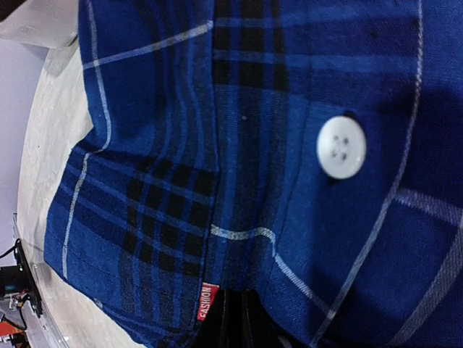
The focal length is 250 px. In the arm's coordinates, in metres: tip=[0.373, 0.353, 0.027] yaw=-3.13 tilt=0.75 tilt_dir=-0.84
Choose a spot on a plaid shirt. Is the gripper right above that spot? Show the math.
Plaid shirt: pixel (195, 184)
Spot straight below the gripper: (259, 284)
Error right in the image ≈ -0.017 m
Error up in the image ≈ 0.049 m
Image right, in the arm's axes = (cos(yaw), sin(yaw)) = (cos(-3.13), sin(-3.13)) = (-1.000, -0.012)
Image up, in the arm's axes = (-sin(yaw), cos(yaw)) = (0.012, -1.000)
Move = error right × image right + error up × image up = -0.017 × (-1.000, -0.012) + 0.049 × (0.012, -1.000) = (0.018, -0.049) m
Goal = tip + move = (0.373, 0.353) + (0.018, -0.049) = (0.391, 0.304) m
Distance to move = √(0.018² + (-0.049)²) = 0.052 m
Lined up (within 0.02 m)? 0.052 ≥ 0.02, so no
